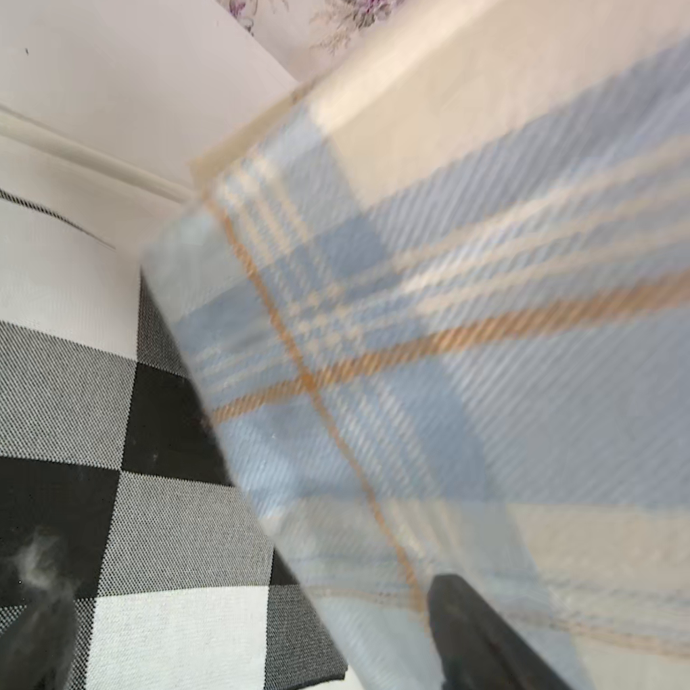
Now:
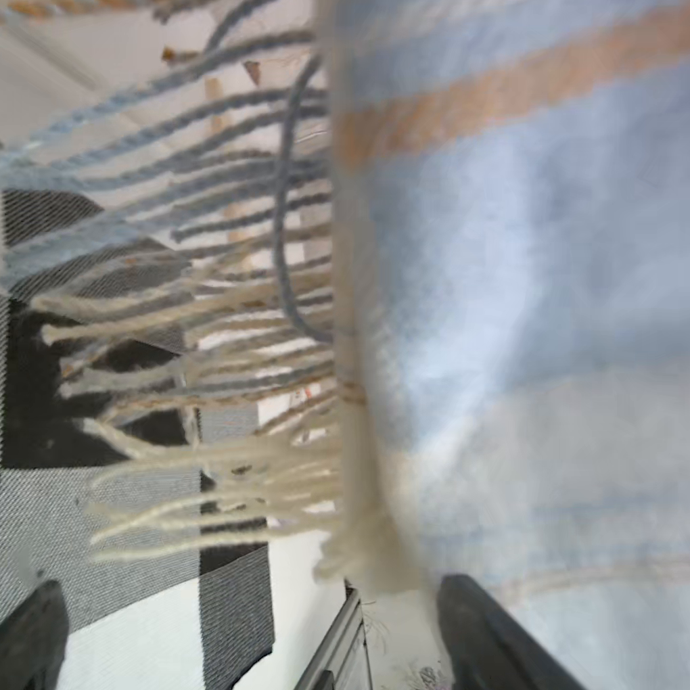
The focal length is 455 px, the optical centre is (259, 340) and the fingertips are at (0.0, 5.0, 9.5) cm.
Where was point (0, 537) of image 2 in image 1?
[116, 513]
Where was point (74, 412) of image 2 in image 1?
[174, 441]
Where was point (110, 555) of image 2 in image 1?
[192, 545]
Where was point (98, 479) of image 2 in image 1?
[188, 489]
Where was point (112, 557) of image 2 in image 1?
[194, 548]
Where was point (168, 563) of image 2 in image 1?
[241, 566]
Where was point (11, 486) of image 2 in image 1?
[126, 482]
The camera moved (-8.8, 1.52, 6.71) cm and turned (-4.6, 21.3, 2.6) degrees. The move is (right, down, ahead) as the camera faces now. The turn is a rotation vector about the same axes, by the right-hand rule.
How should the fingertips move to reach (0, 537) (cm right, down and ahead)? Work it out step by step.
Same point in image 1: (116, 513)
Lens distortion: small
With the camera's turn undone = (116, 513) rotated by (4.6, -21.3, -2.6) degrees = (-87, 516)
Parallax in x = -87 - 0 = -87 px
Pixels from centre = -87 - 259 = -346 px
Depth = (focal length * move right - pixels from centre * move ahead) / parallax = (455 * (-8.8) - (-346) * 6.71) / (-87) = (-4004 - (-2321.66)) / (-87) = -1682.34 / (-87) = 19.3 cm
Right of the camera: about -11.0 cm
Down from the camera: about 7.9 cm
Offset = (right, down, depth) - fingertips = (-11.0, 7.9, 19.3) - (0.0, 5.0, 9.5) = (-11.0, 2.9, 9.8) cm
If I closed now, would that point be between the fingertips? no
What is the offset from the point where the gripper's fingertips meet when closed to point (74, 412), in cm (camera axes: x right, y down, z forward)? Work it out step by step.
Same point in image 1: (174, 441)
Lens distortion: small
With the camera's turn undone = (174, 441) rotated by (4.6, -21.3, -2.6) degrees = (-16, 424)
Parallax in x = -16 - 74 = -90 px
Pixels from centre = -16 - 259 = -275 px
Depth = (focal length * move right - pixels from centre * move ahead) / parallax = (455 * (-8.8) - (-275) * 6.71) / (-90) = (-4004 - (-1845.25)) / (-90) = -2158.75 / (-90) = 24.0 cm
Right of the camera: about -9.8 cm
Down from the camera: about 3.6 cm
Offset = (right, down, depth) - fingertips = (-9.8, 3.6, 24.0) - (0.0, 5.0, 9.5) = (-9.8, -1.4, 14.5) cm
If I closed now, would that point be between the fingertips? no
